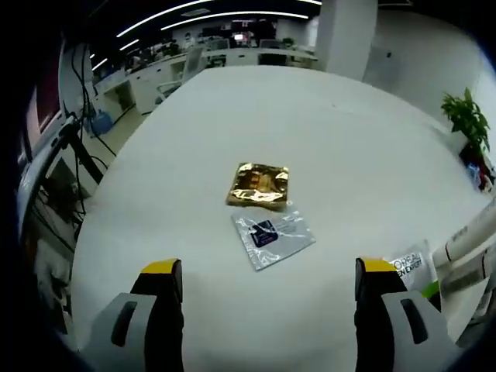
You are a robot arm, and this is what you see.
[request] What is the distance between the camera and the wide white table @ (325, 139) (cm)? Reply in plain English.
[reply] The camera is separated from the wide white table @ (325, 139) by 25.1 centimetres.
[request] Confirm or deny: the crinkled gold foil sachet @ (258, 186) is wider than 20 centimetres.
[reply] No.
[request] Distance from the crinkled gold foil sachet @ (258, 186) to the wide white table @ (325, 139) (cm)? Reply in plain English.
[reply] As the crow flies, the wide white table @ (325, 139) to the crinkled gold foil sachet @ (258, 186) is 15.0 centimetres.
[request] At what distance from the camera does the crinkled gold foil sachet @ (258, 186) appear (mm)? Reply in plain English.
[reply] Seen from the camera, the crinkled gold foil sachet @ (258, 186) lies at a depth of 186 millimetres.
